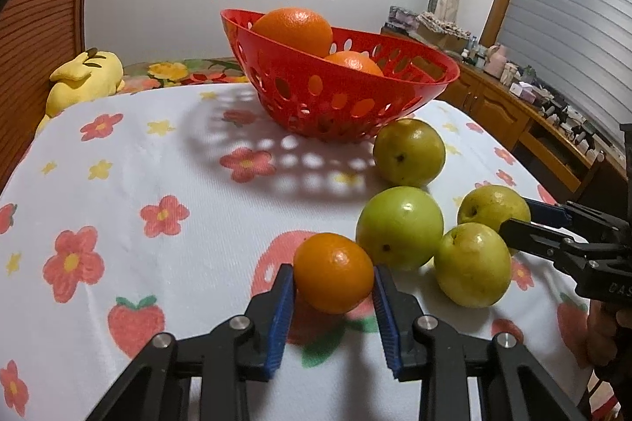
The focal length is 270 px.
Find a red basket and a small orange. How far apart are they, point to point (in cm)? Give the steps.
Red basket: pixel (339, 96), depth ≈ 17.9 cm
Small orange: pixel (332, 272), depth ≈ 10.4 cm
Gap in the image plane ≈ 10.3 cm
Depth gap = 17.9 − 10.4 = 7.5 cm
Straight-line distance = √(gap in the image plane² + depth gap²) = √(10.3² + 7.5²) = 12.7 cm
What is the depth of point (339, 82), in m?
0.165
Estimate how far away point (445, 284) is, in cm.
14.0
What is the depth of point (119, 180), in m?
0.154
